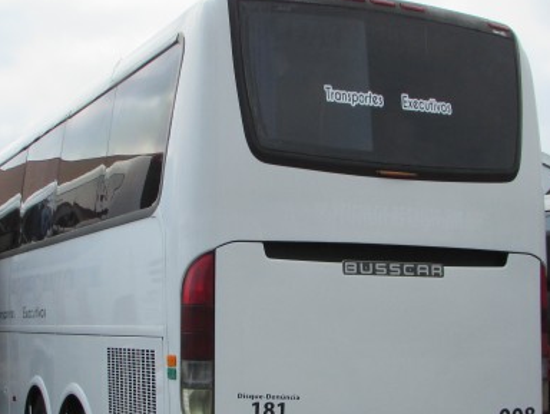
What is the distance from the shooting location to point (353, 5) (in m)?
5.99

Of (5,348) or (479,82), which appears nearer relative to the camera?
(479,82)

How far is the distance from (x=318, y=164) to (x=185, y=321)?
1214 millimetres

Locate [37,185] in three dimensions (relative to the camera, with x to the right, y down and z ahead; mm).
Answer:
(-2171, -197, 8685)

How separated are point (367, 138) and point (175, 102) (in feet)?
3.86

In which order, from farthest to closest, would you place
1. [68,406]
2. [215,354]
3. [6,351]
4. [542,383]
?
1. [6,351]
2. [68,406]
3. [542,383]
4. [215,354]

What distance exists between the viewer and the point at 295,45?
18.8 feet

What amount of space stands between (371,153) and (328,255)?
705 mm

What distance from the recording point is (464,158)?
20.1 ft

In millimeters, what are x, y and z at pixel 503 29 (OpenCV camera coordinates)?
(1554, -1207, 6599)

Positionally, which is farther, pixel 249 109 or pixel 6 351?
pixel 6 351

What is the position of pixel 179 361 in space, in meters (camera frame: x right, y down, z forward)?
(-0.52, 0.85, 5.19)

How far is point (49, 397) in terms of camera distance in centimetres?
771

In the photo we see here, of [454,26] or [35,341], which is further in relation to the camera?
[35,341]

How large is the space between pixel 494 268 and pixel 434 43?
58.9 inches

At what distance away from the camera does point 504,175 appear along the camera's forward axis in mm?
6229

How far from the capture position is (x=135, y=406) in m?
5.78

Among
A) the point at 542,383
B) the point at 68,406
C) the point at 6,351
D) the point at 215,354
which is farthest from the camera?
the point at 6,351

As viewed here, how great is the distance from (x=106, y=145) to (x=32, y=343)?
2294 mm

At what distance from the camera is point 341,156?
567 centimetres

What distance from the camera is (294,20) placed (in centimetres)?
578

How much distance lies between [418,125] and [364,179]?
1.93 feet

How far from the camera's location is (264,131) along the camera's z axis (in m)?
5.49
